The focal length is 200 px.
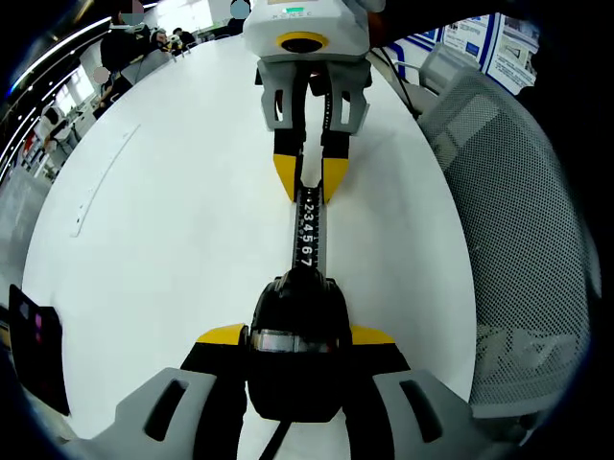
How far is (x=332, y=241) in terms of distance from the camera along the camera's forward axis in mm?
179

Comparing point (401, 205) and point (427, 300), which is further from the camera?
point (401, 205)

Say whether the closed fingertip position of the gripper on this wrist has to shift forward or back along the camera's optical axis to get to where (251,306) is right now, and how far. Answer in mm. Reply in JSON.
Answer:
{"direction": "forward", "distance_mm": 41}

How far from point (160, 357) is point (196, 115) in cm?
38.2

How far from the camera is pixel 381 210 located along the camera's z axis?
0.633ft

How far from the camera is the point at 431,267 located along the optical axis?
164 mm

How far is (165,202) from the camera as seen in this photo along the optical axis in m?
0.206

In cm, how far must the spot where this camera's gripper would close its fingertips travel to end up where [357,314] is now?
5.4

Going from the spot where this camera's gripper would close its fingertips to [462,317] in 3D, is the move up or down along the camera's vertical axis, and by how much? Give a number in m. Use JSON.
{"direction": "down", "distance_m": 0.026}

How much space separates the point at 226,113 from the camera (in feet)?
0.936

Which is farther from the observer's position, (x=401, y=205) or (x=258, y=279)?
(x=401, y=205)

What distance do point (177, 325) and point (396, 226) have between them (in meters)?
0.228

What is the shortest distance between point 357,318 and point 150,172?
0.327 m

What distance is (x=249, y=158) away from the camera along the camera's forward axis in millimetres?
229

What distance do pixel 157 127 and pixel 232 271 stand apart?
1.194 feet

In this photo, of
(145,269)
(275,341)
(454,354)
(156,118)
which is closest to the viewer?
(275,341)

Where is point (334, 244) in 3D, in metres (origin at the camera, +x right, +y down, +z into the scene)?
(0.028, 0.010, 0.177)

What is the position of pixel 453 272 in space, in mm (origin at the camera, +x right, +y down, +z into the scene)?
(152, 40, 160)

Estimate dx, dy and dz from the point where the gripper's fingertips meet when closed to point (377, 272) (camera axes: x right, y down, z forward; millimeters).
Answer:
(62, -24, 50)

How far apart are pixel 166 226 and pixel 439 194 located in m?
0.320

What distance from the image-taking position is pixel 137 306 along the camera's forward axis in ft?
0.492

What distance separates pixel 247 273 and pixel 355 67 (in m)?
0.190

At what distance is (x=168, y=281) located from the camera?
6.44 inches

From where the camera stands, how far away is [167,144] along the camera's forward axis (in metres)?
0.261

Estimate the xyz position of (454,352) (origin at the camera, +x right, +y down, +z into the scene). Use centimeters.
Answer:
(14.9, 11.6, 13.0)

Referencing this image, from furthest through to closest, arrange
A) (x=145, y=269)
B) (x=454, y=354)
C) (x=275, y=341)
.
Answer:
(x=145, y=269), (x=454, y=354), (x=275, y=341)

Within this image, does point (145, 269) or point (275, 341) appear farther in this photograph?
point (145, 269)
